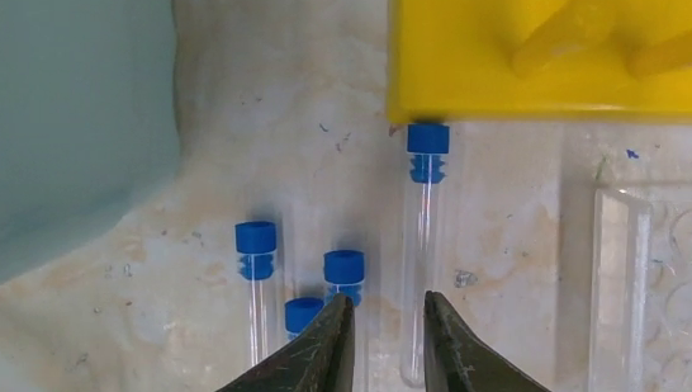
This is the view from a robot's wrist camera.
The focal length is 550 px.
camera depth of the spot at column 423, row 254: 17.4 centimeters
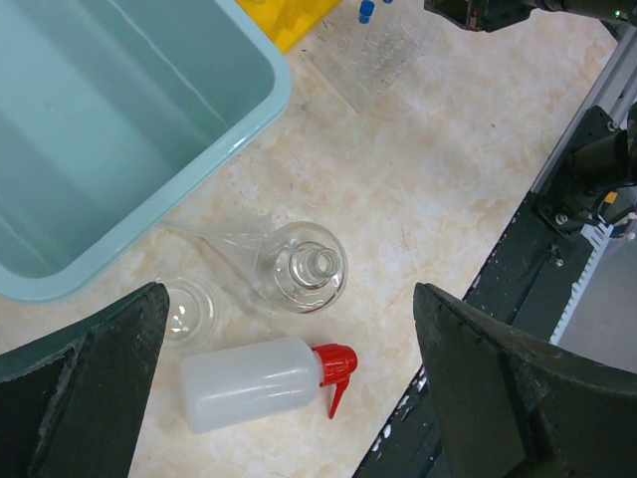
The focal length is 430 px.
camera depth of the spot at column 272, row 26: 42.7 centimeters
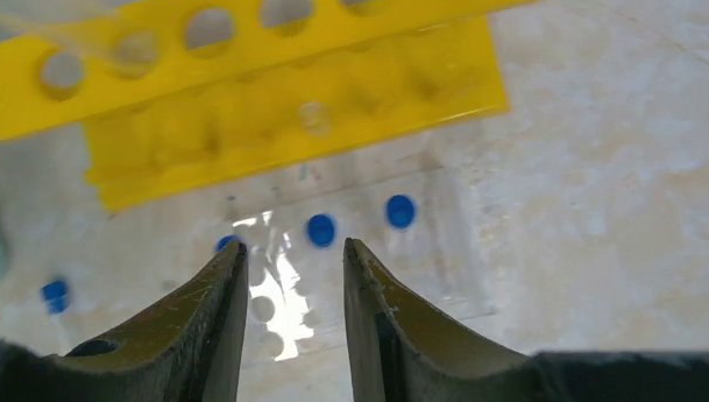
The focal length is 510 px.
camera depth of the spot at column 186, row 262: 28.8 centimeters
